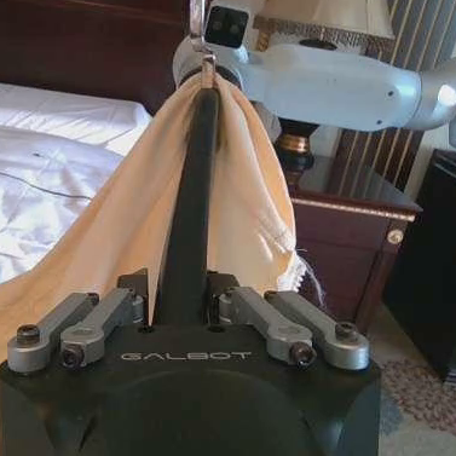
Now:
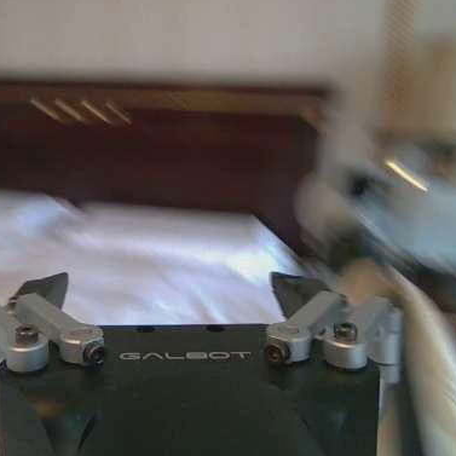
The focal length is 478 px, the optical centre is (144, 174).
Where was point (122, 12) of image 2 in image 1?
out of view
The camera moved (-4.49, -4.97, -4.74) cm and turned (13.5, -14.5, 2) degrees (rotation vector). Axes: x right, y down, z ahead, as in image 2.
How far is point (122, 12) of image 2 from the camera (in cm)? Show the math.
In image 1: out of view, so can't triangulate
Estimated depth: about 210.4 cm
